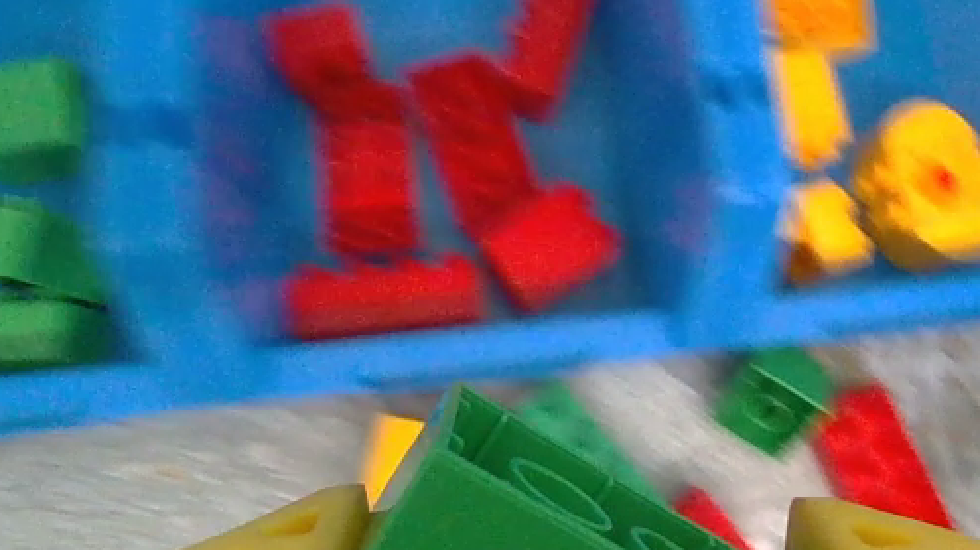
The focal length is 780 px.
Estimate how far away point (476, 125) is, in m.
0.29
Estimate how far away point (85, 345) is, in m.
0.26
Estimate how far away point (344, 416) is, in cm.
28.6
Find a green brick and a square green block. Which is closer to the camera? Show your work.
Green brick: pixel (10, 241), depth ~ 22.0 cm
Square green block: pixel (14, 115), depth ~ 25.6 cm
Compare the depths: 22.0 < 25.6
Closer to the camera: green brick
